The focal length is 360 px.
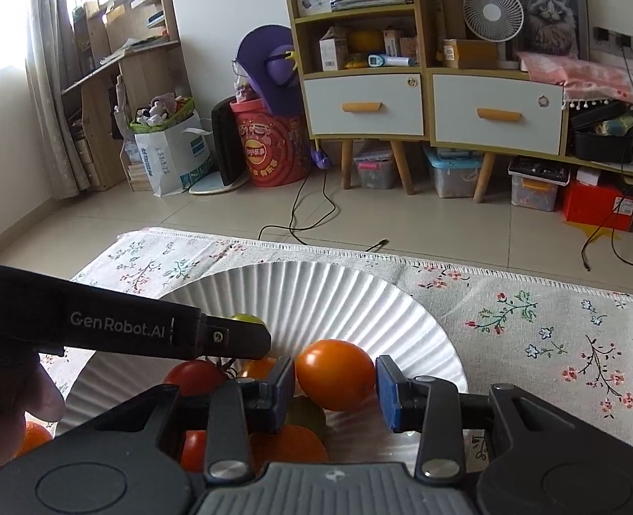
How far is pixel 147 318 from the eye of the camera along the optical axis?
101mm

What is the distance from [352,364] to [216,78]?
63.47 inches

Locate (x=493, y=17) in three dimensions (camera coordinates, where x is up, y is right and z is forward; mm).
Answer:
(681, 477, 748)

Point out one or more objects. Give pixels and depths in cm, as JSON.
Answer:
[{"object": "orange fruit", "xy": [288, 443], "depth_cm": 10.1}, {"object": "orange tomato", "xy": [335, 374], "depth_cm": 12.9}]

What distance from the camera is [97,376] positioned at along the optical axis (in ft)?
0.577

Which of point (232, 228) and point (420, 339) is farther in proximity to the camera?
point (232, 228)

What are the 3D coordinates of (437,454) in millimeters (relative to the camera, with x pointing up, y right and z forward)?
(-37, 22, 57)

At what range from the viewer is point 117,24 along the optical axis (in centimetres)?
160.2

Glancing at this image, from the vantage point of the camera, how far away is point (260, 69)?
3.536ft

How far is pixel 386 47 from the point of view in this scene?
965 mm

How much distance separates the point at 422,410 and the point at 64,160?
2.302 m

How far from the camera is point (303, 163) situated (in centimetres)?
132.0

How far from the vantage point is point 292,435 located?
0.346 feet

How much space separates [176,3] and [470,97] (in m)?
1.382

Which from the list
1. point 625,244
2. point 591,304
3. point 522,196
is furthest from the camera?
point 522,196

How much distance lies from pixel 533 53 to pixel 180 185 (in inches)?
56.70

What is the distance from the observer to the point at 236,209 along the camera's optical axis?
1.233 m

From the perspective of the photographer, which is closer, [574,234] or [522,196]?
[574,234]
